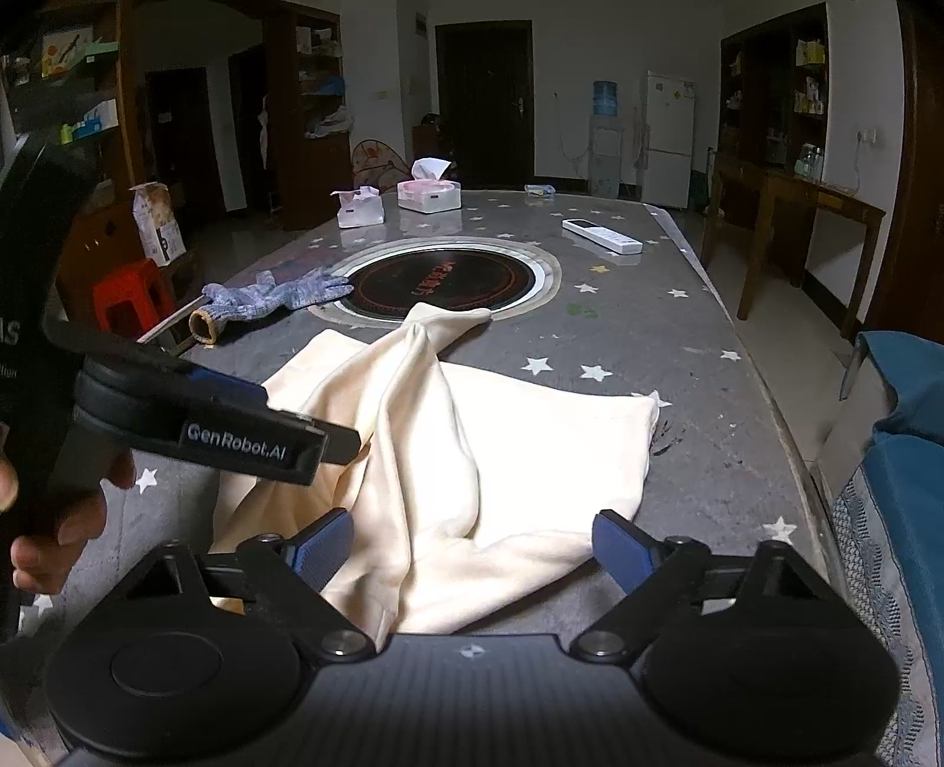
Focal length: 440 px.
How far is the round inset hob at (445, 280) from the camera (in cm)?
54.0
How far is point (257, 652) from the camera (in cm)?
4.9
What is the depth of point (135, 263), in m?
1.577
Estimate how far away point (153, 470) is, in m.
0.261
